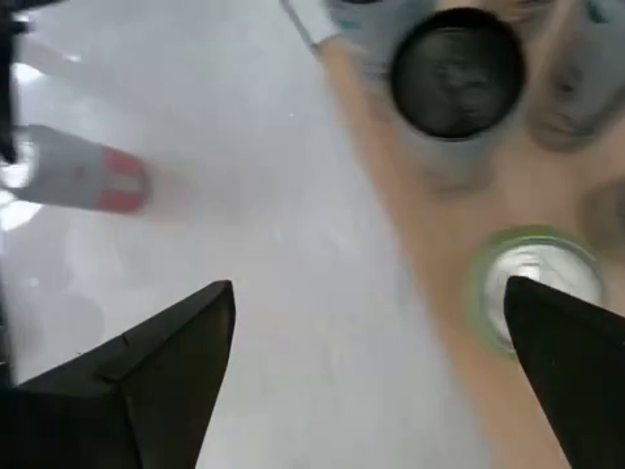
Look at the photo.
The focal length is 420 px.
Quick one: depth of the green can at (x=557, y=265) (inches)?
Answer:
about 11.3 in
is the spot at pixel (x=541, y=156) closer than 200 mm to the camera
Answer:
no
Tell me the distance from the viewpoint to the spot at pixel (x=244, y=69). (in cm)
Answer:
about 42.8 cm
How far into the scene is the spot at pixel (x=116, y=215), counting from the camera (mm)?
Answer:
about 463 mm
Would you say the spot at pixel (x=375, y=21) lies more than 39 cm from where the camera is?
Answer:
no
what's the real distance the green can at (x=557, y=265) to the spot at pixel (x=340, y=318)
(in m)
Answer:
about 0.180 m
